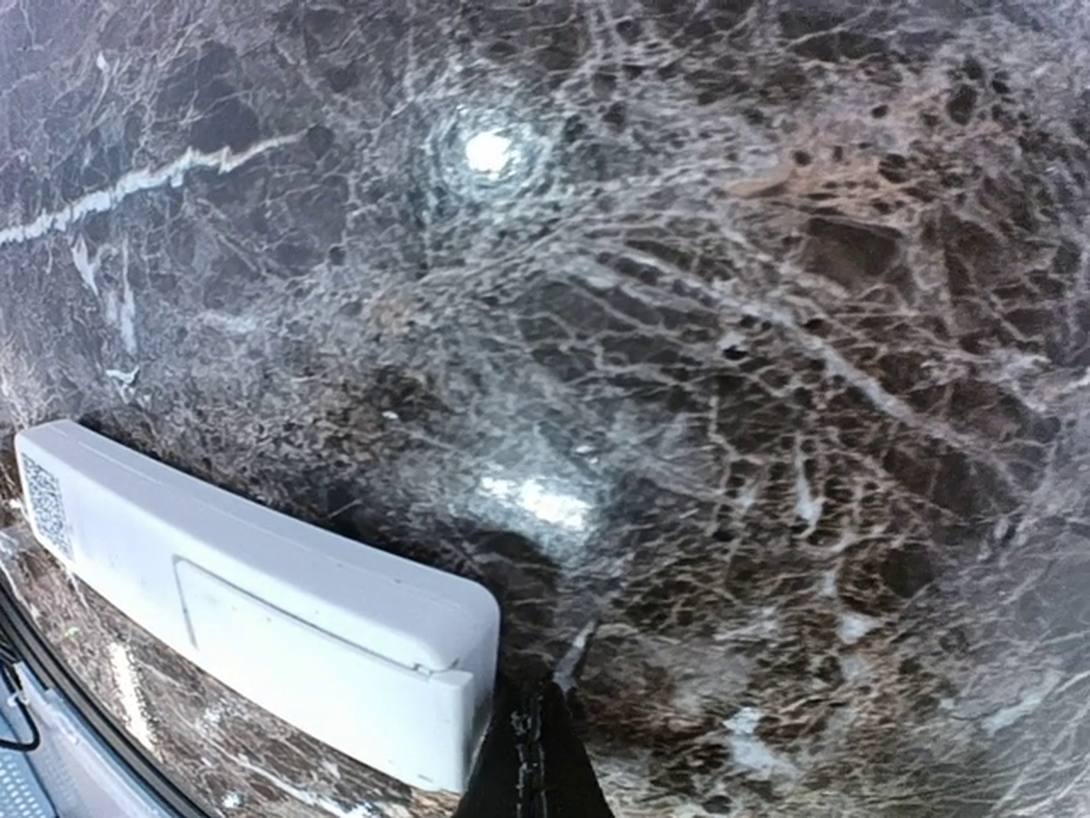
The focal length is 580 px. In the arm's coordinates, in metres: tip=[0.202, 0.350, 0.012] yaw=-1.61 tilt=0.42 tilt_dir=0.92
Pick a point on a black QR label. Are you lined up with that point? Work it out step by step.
Black QR label: pixel (43, 489)
Going straight down, the gripper lands at: (535, 698)
Gap right in the image ≈ -0.132 m
Gap up in the image ≈ 0.026 m
Image right, in the arm's axes = (cos(yaw), sin(yaw)) = (cos(-1.61), sin(-1.61)) = (-0.039, -0.999)
Image up, in the arm's axes = (-sin(yaw), cos(yaw)) = (0.999, -0.039)
Move = gap right * image right + gap up * image up = -0.132 * (-0.039, -0.999) + 0.026 * (0.999, -0.039) = (0.031, 0.131) m
New position = tip + move = (0.202, 0.350) + (0.031, 0.131) = (0.233, 0.481) m
Length of the move = sqrt(0.031^2 + 0.131^2) = 0.135 m
Lined up (within 0.02 m)? 0.135 >= 0.02, so no
